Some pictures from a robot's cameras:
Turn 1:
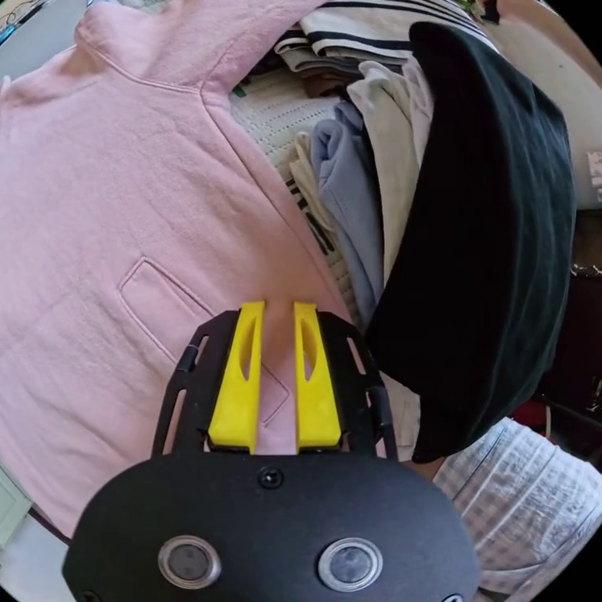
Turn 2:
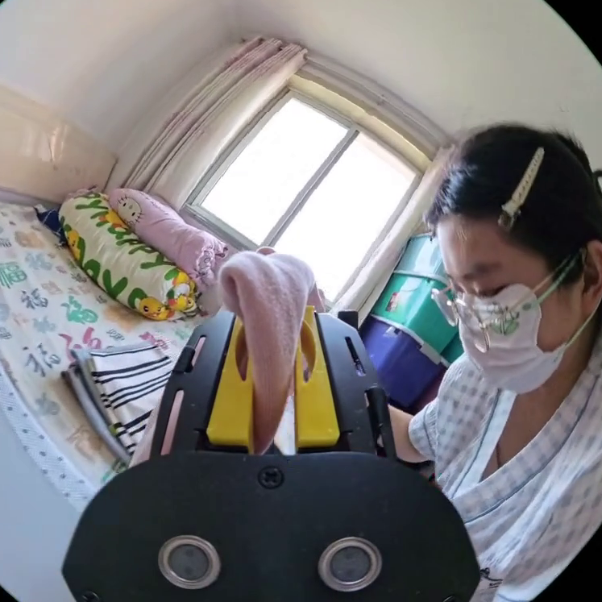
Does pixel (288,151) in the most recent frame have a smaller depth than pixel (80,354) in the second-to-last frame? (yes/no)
No

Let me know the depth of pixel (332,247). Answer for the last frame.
1726 mm

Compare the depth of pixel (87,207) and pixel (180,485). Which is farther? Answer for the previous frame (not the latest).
Pixel (87,207)

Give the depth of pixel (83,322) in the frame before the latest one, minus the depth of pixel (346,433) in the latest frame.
45 mm

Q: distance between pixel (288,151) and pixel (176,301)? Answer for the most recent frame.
1480 mm

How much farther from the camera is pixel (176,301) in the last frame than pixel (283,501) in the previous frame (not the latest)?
951 mm

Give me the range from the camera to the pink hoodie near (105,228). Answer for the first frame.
104 mm

